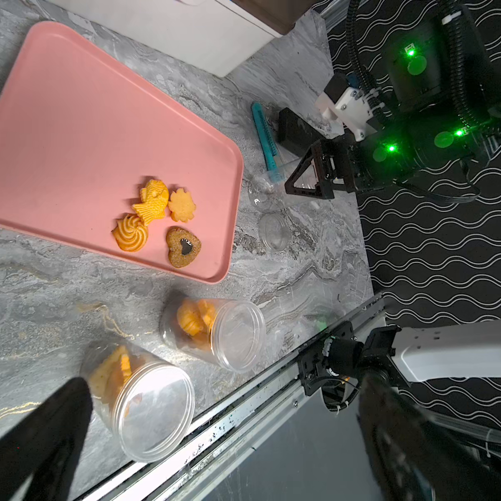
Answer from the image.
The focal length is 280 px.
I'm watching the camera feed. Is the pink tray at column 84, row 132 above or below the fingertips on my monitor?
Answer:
The pink tray at column 84, row 132 appears above the fingertips in the frame.
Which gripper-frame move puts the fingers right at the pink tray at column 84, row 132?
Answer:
Go 16 centimetres to the left, 4 centimetres up and 27 centimetres forward.
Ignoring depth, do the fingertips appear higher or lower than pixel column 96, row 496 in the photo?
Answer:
In the photo, the fingertips appear higher than pixel column 96, row 496.
